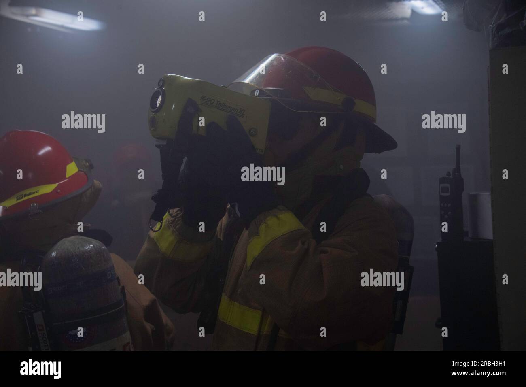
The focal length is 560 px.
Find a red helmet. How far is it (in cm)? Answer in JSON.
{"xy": [319, 87], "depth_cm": 129.5}
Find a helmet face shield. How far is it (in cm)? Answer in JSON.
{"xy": [292, 85], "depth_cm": 130.5}
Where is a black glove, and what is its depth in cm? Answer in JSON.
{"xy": [221, 176], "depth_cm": 115.4}
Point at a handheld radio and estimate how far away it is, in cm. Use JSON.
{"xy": [452, 202], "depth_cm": 161.4}
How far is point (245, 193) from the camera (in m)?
1.152
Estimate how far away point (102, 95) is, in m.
1.832
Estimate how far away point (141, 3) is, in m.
1.844
